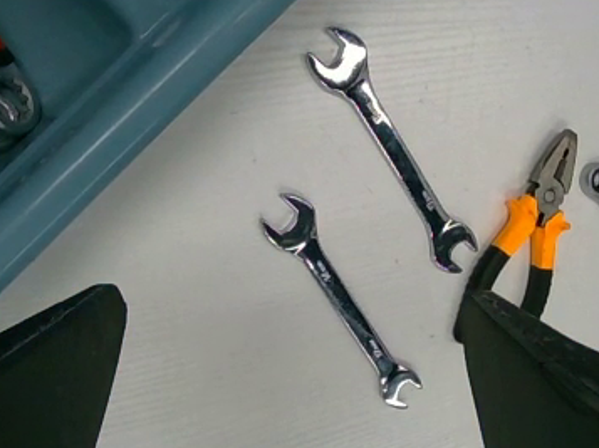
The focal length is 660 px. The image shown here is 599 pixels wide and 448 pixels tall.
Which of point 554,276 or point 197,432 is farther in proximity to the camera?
point 554,276

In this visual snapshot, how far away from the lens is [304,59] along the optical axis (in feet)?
1.106

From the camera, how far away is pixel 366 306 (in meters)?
0.372

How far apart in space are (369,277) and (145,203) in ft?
0.427

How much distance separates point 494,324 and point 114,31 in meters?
0.208

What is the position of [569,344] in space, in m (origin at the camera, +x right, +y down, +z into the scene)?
(0.044, 0.020, 0.105)

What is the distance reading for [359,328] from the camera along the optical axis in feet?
1.217

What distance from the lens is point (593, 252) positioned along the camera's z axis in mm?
417

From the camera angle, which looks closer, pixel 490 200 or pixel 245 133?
pixel 245 133

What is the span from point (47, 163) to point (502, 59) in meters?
0.262

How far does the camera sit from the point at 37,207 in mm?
222

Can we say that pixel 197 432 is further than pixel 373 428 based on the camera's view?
No

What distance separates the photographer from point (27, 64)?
11.39 inches

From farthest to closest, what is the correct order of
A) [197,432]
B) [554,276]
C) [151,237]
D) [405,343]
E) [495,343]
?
[554,276], [405,343], [197,432], [151,237], [495,343]

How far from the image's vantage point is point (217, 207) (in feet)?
1.101

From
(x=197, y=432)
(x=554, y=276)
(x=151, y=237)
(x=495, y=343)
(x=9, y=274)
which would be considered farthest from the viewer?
(x=554, y=276)

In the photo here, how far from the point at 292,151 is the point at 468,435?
21.5 cm

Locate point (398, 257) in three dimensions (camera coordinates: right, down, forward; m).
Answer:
(0.057, 0.019, 0.373)

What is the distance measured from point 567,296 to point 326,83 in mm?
213

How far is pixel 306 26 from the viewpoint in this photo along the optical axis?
335 millimetres

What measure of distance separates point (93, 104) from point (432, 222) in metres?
0.206

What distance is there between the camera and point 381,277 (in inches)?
14.64

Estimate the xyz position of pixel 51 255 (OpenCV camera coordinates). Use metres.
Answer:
(-0.118, 0.015, 0.314)
